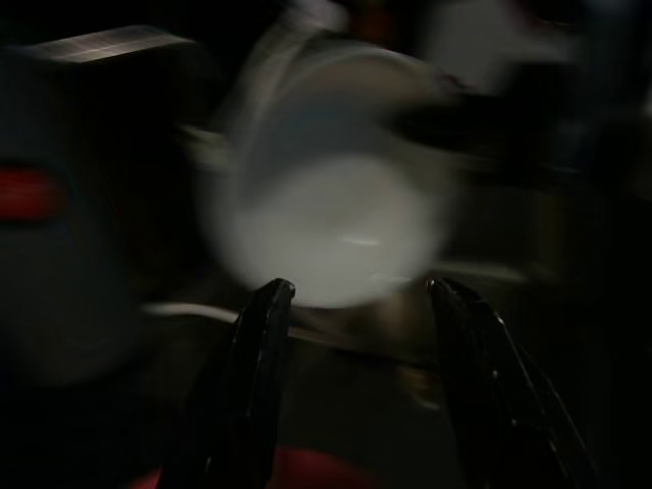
- From where this photo was taken, how far away is the point at [539, 402]?
- The distance between the lens and the point at [539, 402] is 68 millimeters.
- From where this photo was taken, how far away is the point at [265, 326]?
- The distance between the lens and the point at [265, 326] is 84 millimeters.
- From where this photo was taken, how far away is the point at [392, 187]?
- The distance between the lens and the point at [392, 187] is 248 millimeters.
